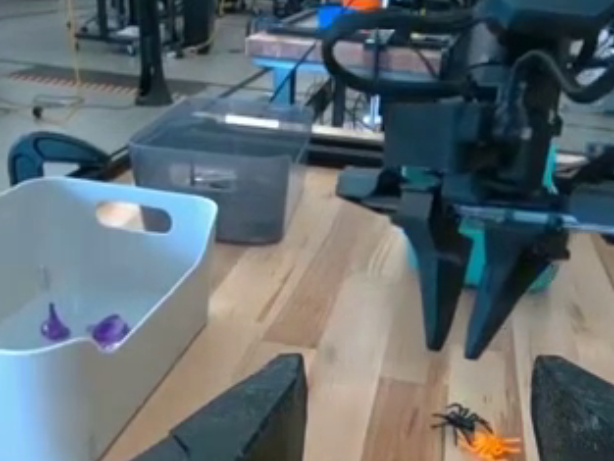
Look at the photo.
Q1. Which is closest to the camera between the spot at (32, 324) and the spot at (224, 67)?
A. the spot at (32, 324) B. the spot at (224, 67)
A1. A

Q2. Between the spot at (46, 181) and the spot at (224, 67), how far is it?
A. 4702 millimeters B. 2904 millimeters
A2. A

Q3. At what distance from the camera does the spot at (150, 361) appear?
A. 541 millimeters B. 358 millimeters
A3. B

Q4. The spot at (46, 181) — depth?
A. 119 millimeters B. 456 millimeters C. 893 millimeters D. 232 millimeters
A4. B

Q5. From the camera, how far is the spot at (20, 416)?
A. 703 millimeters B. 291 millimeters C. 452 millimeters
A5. B

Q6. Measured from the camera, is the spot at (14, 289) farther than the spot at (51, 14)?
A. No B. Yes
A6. A

